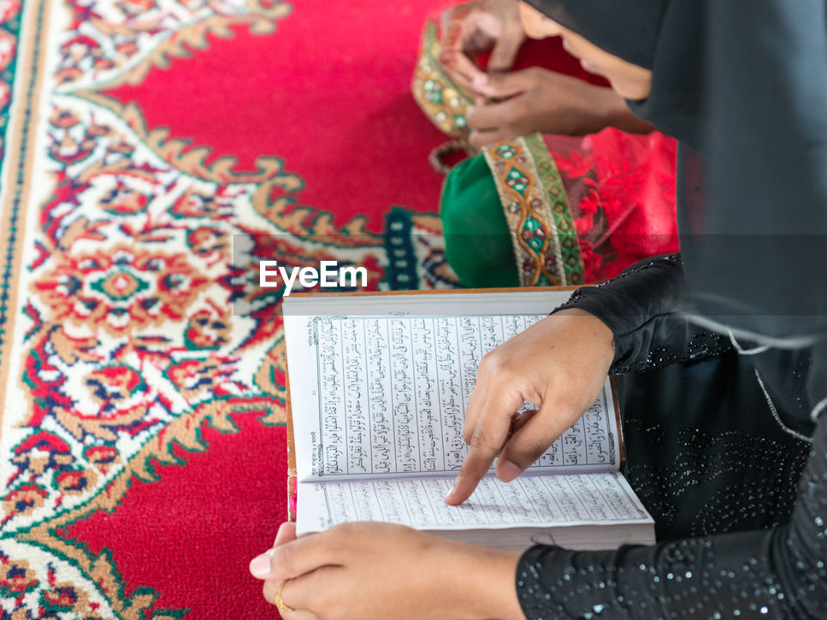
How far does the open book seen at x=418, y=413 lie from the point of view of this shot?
Around 102.7 cm
